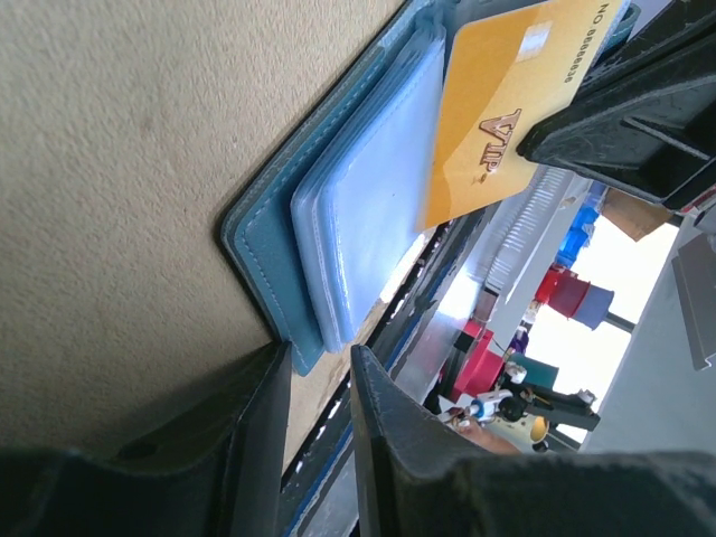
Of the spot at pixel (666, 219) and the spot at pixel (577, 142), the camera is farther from the spot at pixel (666, 219).
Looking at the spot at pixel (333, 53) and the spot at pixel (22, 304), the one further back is the spot at pixel (333, 53).
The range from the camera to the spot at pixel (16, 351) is 64 mm.
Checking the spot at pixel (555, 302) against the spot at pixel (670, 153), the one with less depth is the spot at pixel (670, 153).
